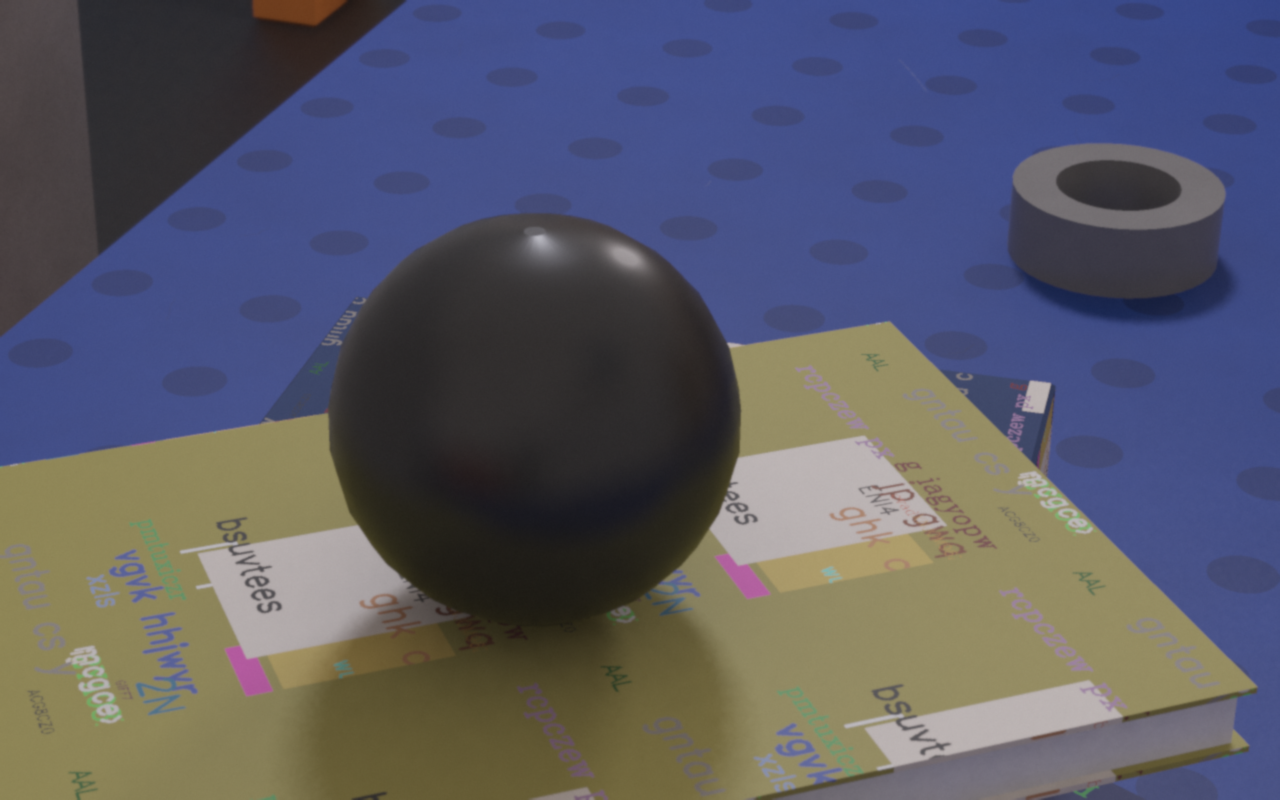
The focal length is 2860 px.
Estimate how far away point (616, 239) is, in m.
0.385
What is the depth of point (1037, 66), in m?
0.856
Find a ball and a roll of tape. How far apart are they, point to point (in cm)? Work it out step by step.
Ball: pixel (534, 419), depth ≈ 36.6 cm
Roll of tape: pixel (1115, 220), depth ≈ 71.4 cm
Gap in the image plane ≈ 14.0 cm
Depth gap = 71.4 - 36.6 = 34.8 cm
Distance = sqrt(gap in the image plane^2 + depth gap^2) = sqrt(14.0^2 + 34.8^2) = 37.5 cm
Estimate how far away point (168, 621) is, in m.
0.400
